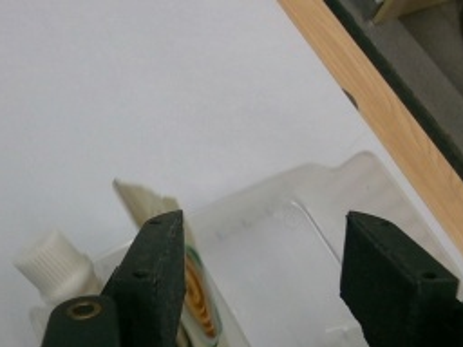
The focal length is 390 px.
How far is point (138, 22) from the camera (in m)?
0.380
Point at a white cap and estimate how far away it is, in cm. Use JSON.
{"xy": [51, 264], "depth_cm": 12.0}
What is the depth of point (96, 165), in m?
0.313
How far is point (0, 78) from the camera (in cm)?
32.0
